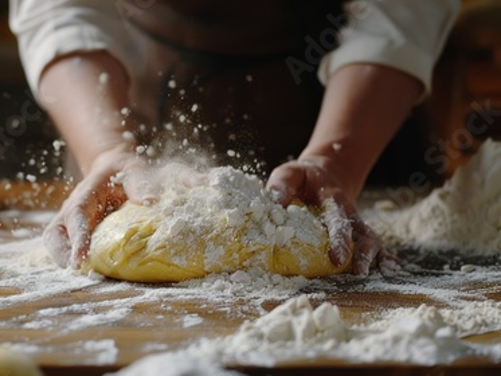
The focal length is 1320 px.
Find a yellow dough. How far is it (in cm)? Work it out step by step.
Pixel: (211, 235)
Edge pixels: (93, 241), (324, 230)
Apparent size = √((324 − 93)² + (241 − 230)²) = 231 px
Physical size ≈ 24.0 cm
Distance from the camera = focal length × physical size / apparent size = 1320 × 24.0 / 231 = 137.1 cm
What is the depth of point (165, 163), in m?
1.47
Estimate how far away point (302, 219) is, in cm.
140.6
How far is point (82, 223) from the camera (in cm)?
141.9
